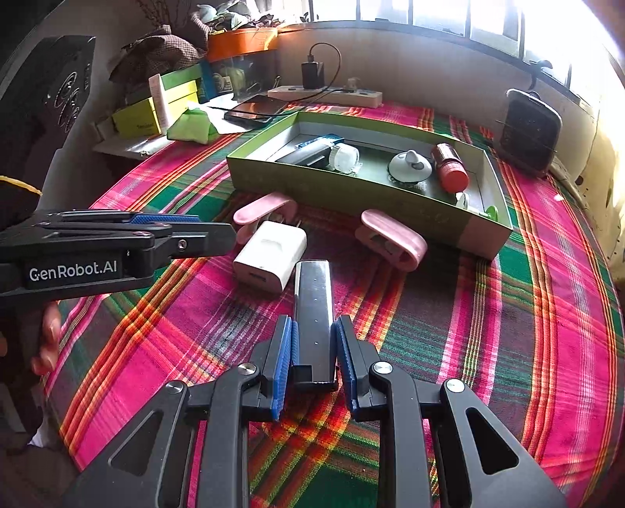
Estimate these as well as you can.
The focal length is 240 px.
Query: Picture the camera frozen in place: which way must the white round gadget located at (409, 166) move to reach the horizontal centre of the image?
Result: left
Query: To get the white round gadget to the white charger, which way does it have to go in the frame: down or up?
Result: down
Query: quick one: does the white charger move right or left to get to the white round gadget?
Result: right
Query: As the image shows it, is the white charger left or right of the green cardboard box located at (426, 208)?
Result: left
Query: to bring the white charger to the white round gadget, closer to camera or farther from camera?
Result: farther
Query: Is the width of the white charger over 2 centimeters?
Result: Yes
